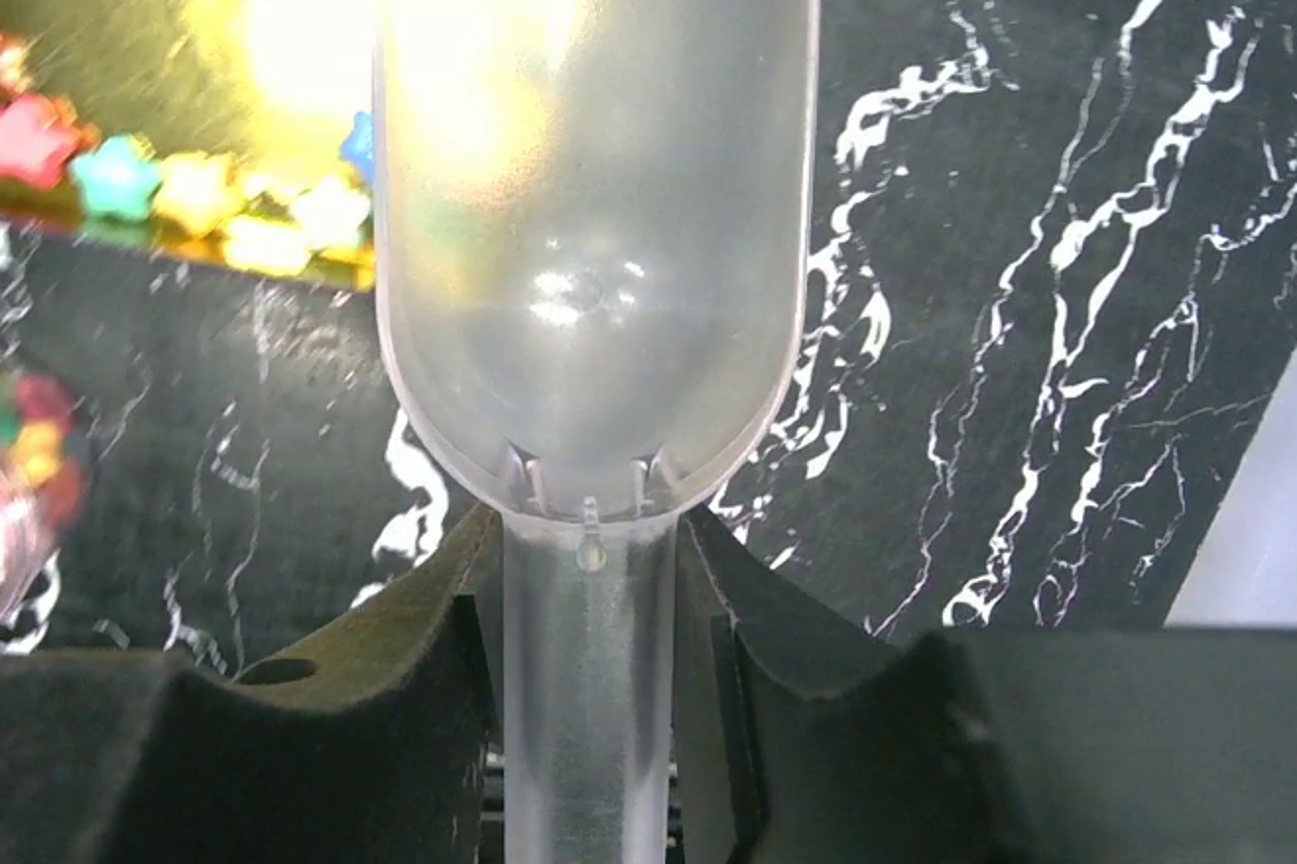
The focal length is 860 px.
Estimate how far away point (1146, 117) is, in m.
0.334
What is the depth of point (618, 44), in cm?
11.0
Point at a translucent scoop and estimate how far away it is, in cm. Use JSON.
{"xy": [599, 52], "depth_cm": 11.0}
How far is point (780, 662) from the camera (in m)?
0.075
